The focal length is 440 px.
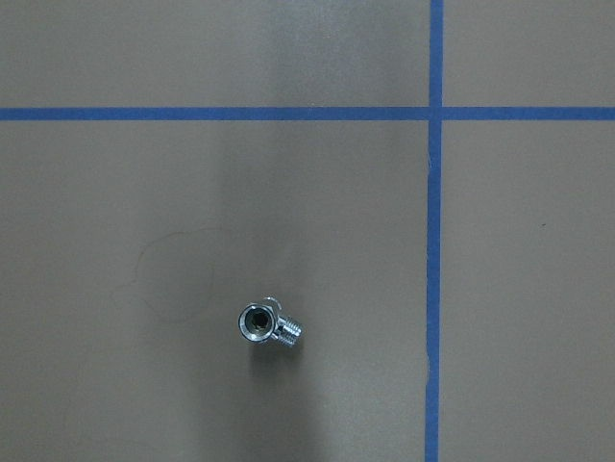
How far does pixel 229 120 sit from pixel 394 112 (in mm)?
130

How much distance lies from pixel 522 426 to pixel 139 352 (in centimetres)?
30.2

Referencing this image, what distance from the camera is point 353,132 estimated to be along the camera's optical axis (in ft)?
1.136

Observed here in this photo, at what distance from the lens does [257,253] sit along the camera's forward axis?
348 millimetres

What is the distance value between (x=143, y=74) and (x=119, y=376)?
0.791 feet

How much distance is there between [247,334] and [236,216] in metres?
0.101

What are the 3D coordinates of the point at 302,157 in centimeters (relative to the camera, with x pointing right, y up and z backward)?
(-0.4, 5.7, -34.8)

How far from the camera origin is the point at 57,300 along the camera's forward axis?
1.162 feet

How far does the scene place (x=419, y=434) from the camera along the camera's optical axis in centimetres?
34.0

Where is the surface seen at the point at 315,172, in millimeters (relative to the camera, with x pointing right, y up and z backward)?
(6, 44, -347)

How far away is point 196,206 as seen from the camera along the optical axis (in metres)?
0.351

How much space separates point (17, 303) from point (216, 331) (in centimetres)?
16.3

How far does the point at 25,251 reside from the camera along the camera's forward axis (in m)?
0.355

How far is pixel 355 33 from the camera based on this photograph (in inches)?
13.66

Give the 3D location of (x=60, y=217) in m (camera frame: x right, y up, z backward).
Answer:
(-0.199, 0.010, -0.355)

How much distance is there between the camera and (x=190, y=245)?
0.351m

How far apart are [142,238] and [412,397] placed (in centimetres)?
24.5

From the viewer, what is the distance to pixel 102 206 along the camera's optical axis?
354 mm
